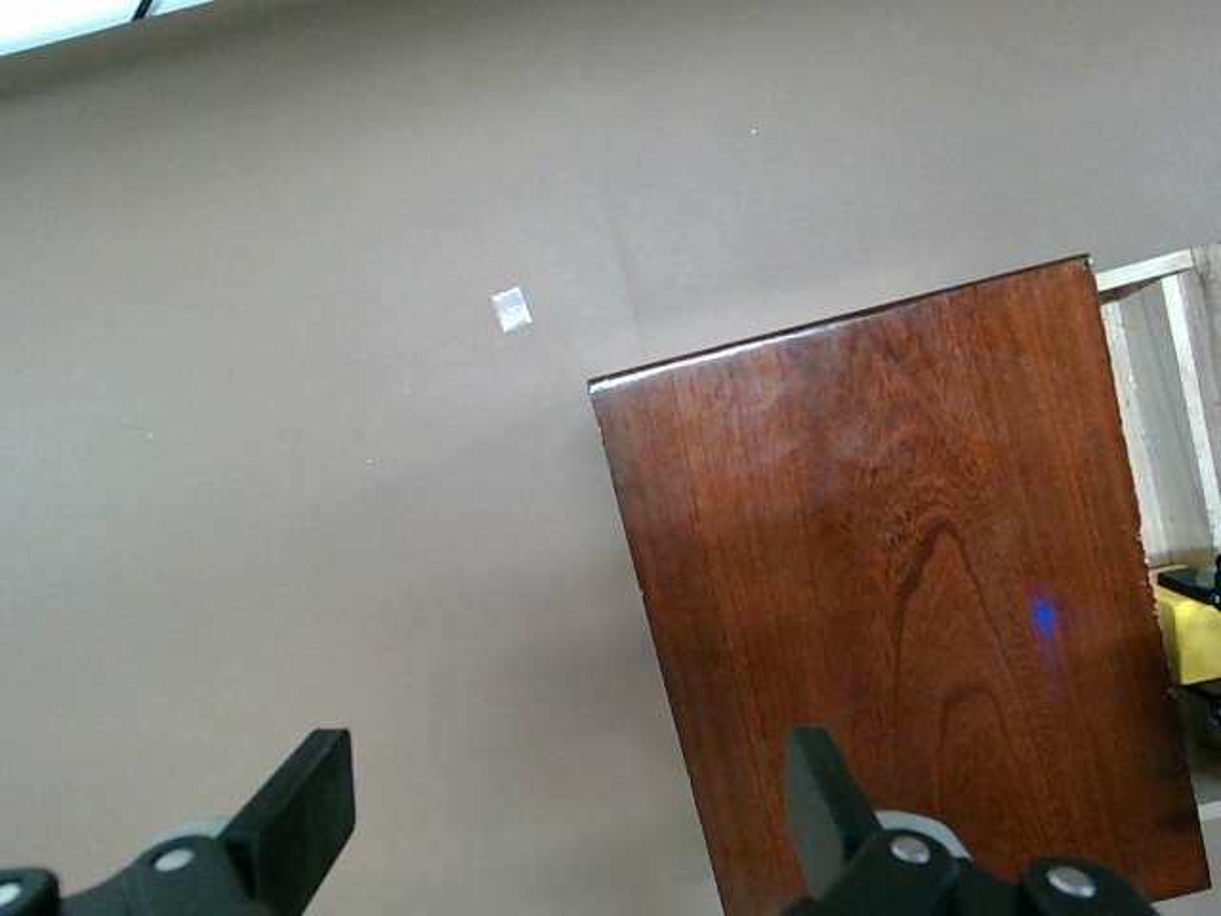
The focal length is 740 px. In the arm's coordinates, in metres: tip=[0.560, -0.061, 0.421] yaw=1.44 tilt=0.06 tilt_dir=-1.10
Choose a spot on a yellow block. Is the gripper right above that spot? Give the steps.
Yellow block: at (1189, 621)
Going straight down, the gripper lands at: (630, 478)
Offset right in the picture ≈ 0.311 m
Offset up in the picture ≈ -0.057 m
Picture right, in the arm's axes = (cos(yaw), sin(yaw)) = (cos(1.44), sin(1.44)) = (0.130, 0.991)
Picture up, in the arm's axes = (-sin(yaw), cos(yaw)) = (-0.991, 0.130)
Move = offset right × picture right + offset up × picture up = 0.311 × (0.130, 0.991) + (-0.057) × (-0.991, 0.130) = (0.097, 0.301) m
New position = tip + move = (0.560, -0.061) + (0.097, 0.301) = (0.657, 0.240) m
Distance to move = √(0.097² + 0.301²) = 0.316 m
Lined up (within 0.02 m)? 0.316 ≥ 0.02, so no
